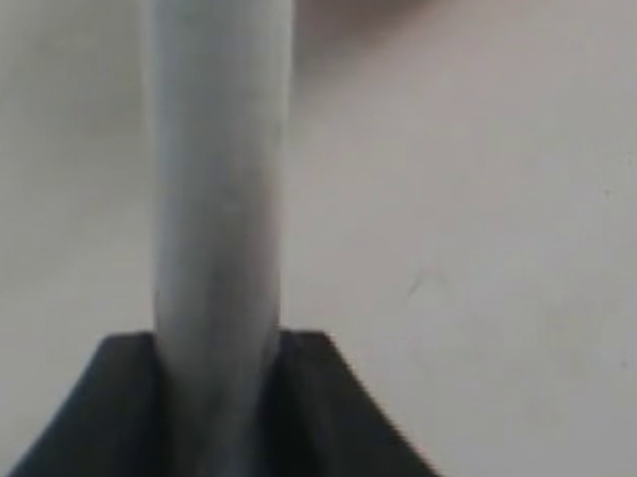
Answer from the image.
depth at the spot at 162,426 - 10.8 centimeters
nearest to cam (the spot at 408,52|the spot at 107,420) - the spot at 107,420
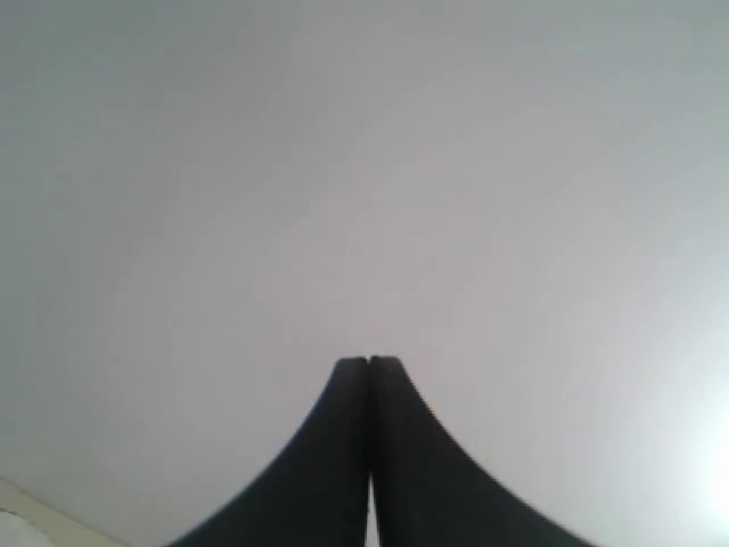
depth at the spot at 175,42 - 53.3 centimeters
